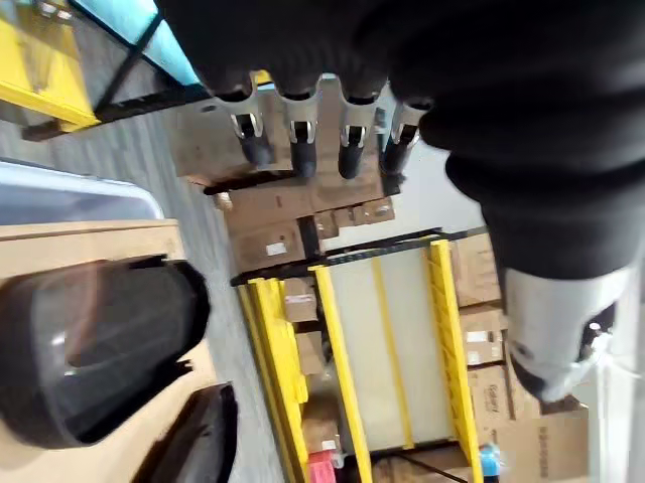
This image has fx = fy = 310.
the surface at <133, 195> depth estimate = 42 centimeters
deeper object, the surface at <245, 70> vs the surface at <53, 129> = the surface at <53, 129>
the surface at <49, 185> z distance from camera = 28 centimeters
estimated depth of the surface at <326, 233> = 179 centimeters
